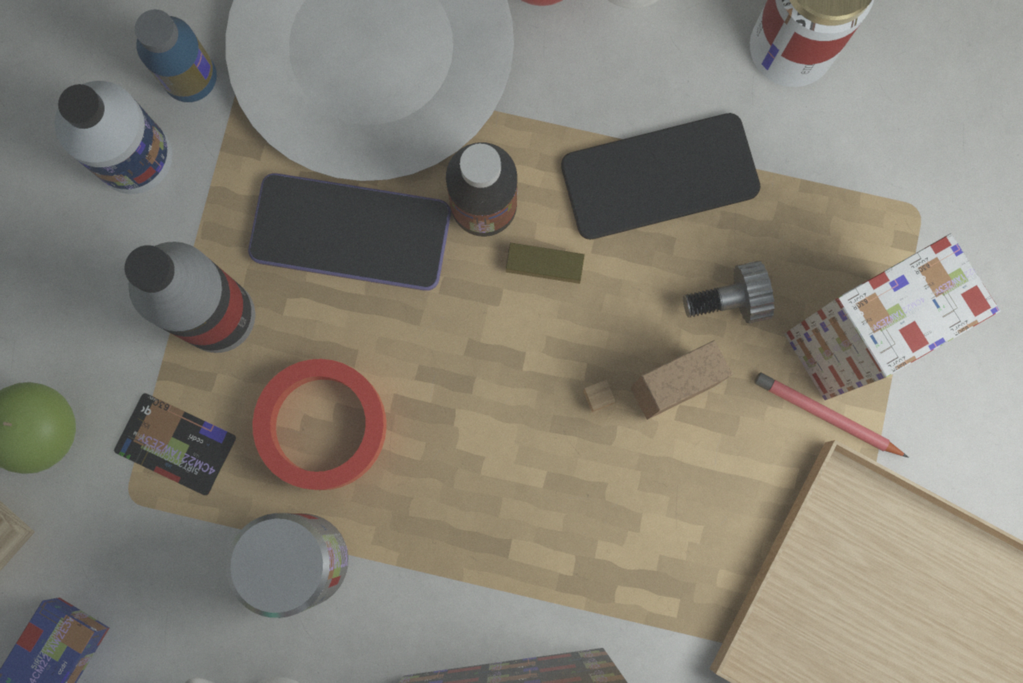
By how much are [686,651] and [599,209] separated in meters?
0.364

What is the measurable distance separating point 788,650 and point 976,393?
260 mm

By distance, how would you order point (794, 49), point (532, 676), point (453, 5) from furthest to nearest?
point (453, 5), point (794, 49), point (532, 676)

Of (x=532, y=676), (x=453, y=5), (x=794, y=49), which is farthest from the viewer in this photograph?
(x=453, y=5)

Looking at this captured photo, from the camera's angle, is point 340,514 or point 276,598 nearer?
point 276,598

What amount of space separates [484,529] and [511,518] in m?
0.023

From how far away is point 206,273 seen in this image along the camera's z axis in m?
0.862

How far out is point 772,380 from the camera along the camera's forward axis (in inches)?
38.87

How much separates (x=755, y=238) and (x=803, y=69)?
0.141 m

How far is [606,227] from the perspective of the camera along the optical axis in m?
1.007

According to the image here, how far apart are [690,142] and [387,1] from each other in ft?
0.935

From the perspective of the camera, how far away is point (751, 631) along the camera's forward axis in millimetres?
966

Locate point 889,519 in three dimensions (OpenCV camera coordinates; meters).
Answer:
(0.303, 0.143, 0.978)

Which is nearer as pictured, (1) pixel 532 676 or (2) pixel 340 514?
(1) pixel 532 676

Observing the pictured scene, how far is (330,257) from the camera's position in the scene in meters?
1.004

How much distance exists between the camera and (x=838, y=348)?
2.925 ft

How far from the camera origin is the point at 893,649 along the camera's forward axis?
3.161 ft

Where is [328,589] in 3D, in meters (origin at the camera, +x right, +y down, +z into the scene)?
(-0.135, 0.182, 0.896)

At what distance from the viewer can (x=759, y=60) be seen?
3.334 ft

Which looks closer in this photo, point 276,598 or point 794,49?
point 276,598

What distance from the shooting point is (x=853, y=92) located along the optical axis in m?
1.033

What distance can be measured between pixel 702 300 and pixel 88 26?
1.869 feet

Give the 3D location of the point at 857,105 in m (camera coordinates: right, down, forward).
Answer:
(0.293, -0.200, 1.031)
